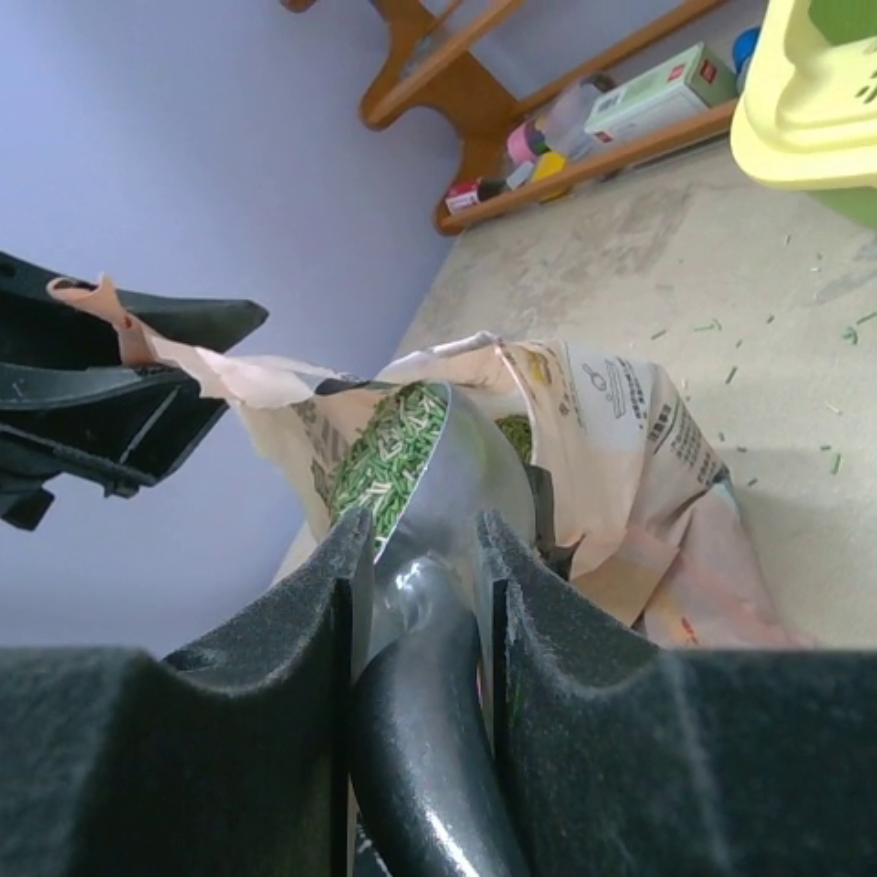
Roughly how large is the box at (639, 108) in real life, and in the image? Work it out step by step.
Real size ≈ 11.1 cm
Edge pixels: (591, 133), (726, 65)
Apparent size = √((726 - 591)² + (133 - 65)²) = 151 px
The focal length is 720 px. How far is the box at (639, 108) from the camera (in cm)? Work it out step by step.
Distance = focal length × real size / apparent size = 720 × 11.1 / 151 = 52.9 cm
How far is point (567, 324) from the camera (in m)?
0.560
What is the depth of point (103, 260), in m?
0.720
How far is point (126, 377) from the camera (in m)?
0.301
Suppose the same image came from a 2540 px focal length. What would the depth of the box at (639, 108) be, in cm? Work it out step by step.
Distance = focal length × real size / apparent size = 2540 × 11.1 / 151 = 186.7 cm
